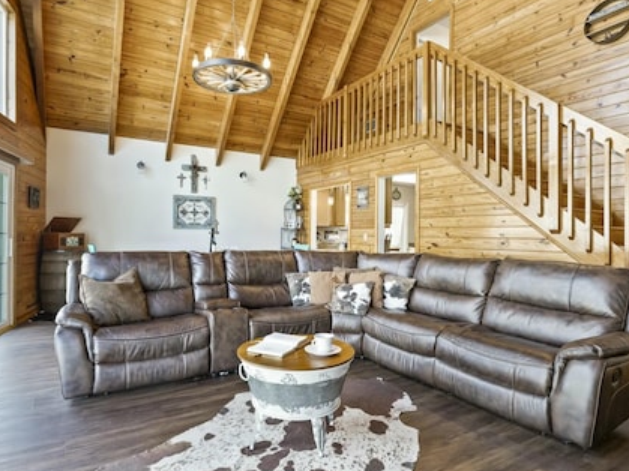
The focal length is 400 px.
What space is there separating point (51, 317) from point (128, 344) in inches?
138

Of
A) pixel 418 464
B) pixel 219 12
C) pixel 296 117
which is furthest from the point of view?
pixel 296 117

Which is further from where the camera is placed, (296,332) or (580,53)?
(580,53)

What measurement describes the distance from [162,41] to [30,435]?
552cm

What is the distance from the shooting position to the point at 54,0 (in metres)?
5.14

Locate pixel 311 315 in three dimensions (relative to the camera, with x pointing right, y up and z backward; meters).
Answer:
(-0.04, -0.79, -3.94)

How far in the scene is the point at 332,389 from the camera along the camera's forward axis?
7.36 ft

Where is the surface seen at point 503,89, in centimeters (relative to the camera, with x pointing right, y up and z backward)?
(219, 170, -478)

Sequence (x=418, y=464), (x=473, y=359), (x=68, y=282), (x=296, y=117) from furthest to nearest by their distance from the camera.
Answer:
(x=296, y=117)
(x=68, y=282)
(x=473, y=359)
(x=418, y=464)

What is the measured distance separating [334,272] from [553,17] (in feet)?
14.2

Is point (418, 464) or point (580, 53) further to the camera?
point (580, 53)

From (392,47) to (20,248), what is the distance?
693cm

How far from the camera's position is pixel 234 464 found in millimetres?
2079

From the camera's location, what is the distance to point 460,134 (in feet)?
17.4

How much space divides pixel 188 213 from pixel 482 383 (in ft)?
20.1

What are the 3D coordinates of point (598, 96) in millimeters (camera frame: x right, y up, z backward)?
(3247, 1591, -4741)

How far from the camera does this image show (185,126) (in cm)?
720

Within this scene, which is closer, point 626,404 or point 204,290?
point 626,404

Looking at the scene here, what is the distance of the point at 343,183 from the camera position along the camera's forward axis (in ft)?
24.2

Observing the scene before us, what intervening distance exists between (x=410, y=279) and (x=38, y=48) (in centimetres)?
565

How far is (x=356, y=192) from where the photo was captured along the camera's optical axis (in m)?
6.94

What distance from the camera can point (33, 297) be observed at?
5628mm

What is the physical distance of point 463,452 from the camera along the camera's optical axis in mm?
2284
